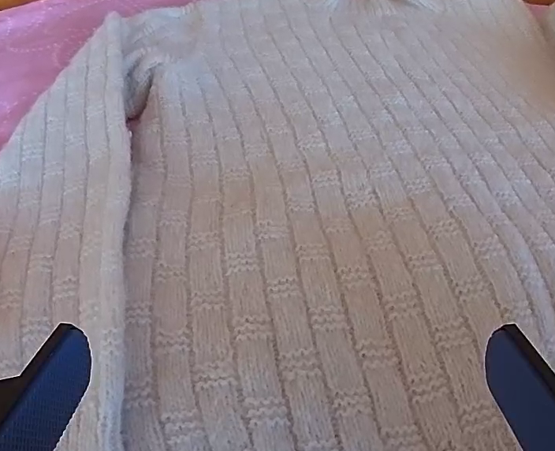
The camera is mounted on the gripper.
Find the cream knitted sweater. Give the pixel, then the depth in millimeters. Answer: (x=329, y=221), 237 mm
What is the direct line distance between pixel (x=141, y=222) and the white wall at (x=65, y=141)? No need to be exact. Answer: not in this picture
